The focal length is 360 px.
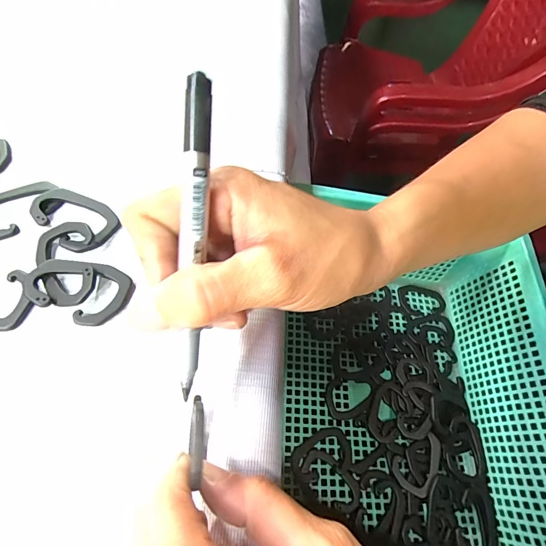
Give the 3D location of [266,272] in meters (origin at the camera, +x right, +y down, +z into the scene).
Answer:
(-0.002, 0.000, 0.123)

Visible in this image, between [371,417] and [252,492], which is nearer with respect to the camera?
[252,492]

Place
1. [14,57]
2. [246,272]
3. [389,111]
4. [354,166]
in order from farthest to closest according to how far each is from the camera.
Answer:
1. [14,57]
2. [354,166]
3. [389,111]
4. [246,272]

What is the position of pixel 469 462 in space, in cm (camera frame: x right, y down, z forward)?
(17.6, 16.9, 31.9)

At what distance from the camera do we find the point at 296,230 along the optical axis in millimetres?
133

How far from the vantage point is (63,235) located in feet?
0.686

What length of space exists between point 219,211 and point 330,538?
0.120 meters

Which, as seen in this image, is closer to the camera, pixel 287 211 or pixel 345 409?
pixel 287 211

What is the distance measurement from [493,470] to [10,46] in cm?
146.4

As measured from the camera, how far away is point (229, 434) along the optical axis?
165 mm

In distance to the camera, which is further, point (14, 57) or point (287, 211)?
point (14, 57)

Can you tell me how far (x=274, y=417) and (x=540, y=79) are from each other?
70.2 centimetres

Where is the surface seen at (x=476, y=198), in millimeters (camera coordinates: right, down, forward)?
(108, -40, 190)

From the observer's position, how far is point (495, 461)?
302 millimetres

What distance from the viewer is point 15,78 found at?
115.2 centimetres

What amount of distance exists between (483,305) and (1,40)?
1.373 m

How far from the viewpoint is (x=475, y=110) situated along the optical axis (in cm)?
64.9

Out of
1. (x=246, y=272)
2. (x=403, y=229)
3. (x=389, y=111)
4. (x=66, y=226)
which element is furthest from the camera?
(x=389, y=111)

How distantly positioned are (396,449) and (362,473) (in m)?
0.038

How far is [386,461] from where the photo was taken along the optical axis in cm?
30.9

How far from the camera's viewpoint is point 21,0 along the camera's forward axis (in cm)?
96.7

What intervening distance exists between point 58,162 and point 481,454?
61.72 inches

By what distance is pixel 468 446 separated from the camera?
1.061 ft
